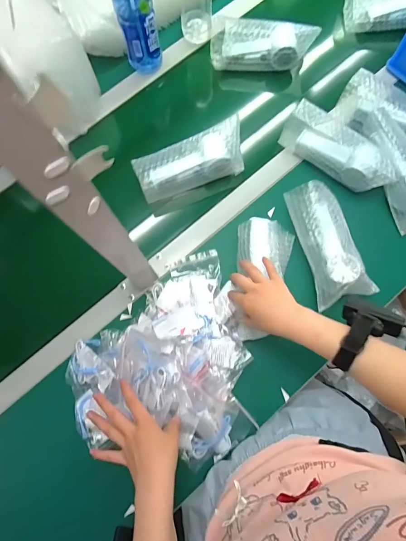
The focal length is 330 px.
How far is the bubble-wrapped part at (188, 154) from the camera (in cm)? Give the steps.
Edge pixels: (139, 184), (240, 141)
Actual size ≈ 20.5 cm
Size in the image = √((240 − 139)² + (184 − 141)²) = 110 px
Depth = focal length × actual size ÷ size in the image = 330 × 20.5 ÷ 110 = 61.5 cm
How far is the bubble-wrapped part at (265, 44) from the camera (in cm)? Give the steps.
Edge pixels: (210, 39), (316, 39)
Actual size ≈ 21.5 cm
Size in the image = 316 − 210 = 106 px
Depth = focal length × actual size ÷ size in the image = 330 × 21.5 ÷ 106 = 66.9 cm
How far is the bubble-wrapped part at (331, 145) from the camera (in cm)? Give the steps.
Edge pixels: (289, 116), (392, 182)
Actual size ≈ 22.2 cm
Size in the image = √((392 − 289)² + (182 − 116)²) = 122 px
Depth = focal length × actual size ÷ size in the image = 330 × 22.2 ÷ 122 = 60.0 cm
